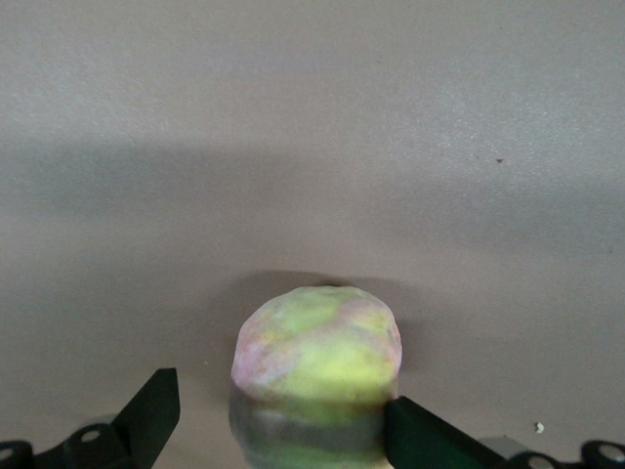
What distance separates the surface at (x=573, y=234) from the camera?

175mm

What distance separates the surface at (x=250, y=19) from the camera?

158mm

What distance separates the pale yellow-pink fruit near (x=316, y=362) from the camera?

119mm

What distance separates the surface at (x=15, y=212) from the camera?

175mm

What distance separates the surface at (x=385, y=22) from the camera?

158mm

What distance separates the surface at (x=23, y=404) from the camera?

190mm

